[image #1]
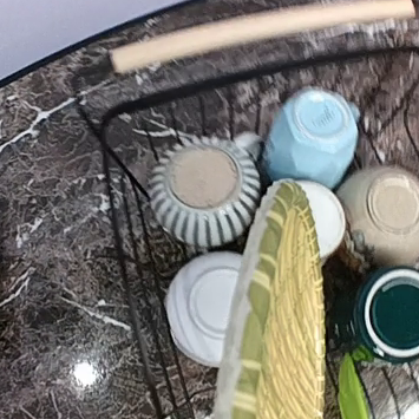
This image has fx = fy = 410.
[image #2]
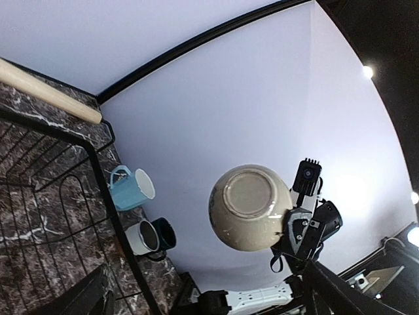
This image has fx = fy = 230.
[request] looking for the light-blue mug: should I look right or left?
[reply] Left.
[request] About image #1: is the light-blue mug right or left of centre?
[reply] Right.
